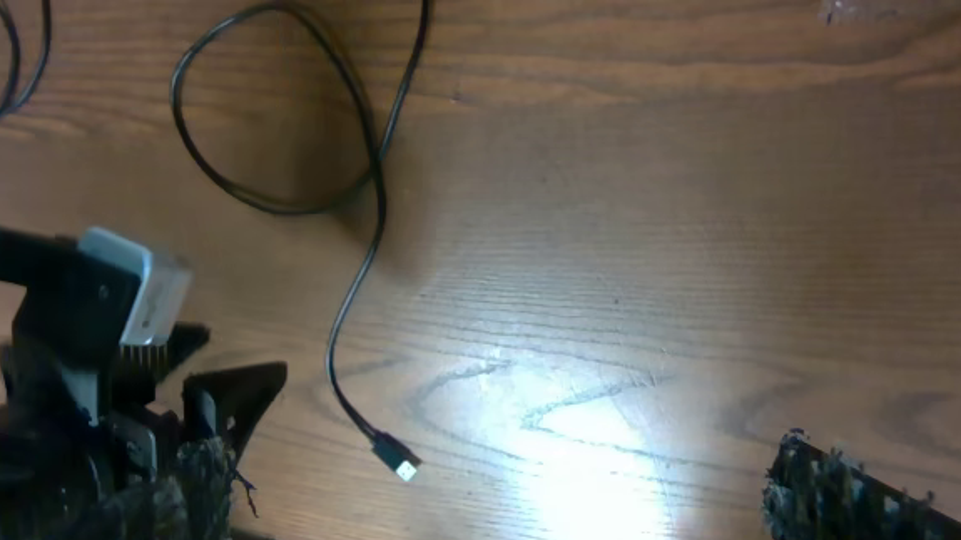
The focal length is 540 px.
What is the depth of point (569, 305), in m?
0.38
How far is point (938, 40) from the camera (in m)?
0.29
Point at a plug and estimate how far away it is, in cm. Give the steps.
Location: (395, 453)
Endpoints: (375, 435), (414, 474)
Span in the image = √((414 − 375)² + (474 − 435)²) = 55 px
Real span ≈ 4.5 cm
Distance = focal length × real span ÷ span in the image = 540 × 4.5 ÷ 55 = 44.2 cm
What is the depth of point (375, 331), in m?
0.42
